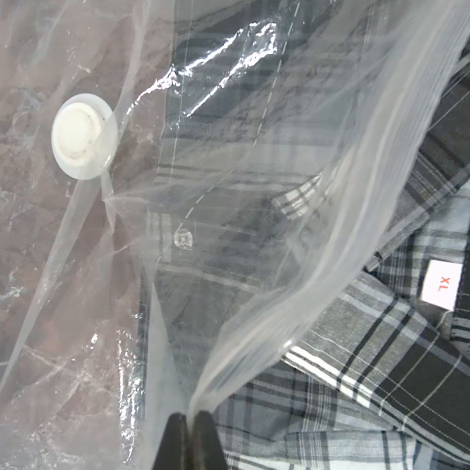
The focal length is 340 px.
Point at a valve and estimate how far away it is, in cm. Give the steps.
Pixel: (84, 136)
Edges: (72, 177), (97, 96)
Size in the image = √((97 − 72)² + (177 − 96)²) = 85 px
Real size ≈ 5.7 cm
Distance = focal length × real size / size in the image = 340 × 5.7 / 85 = 22.8 cm
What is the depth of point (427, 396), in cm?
15.9
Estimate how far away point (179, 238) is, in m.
0.216
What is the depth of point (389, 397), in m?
0.164
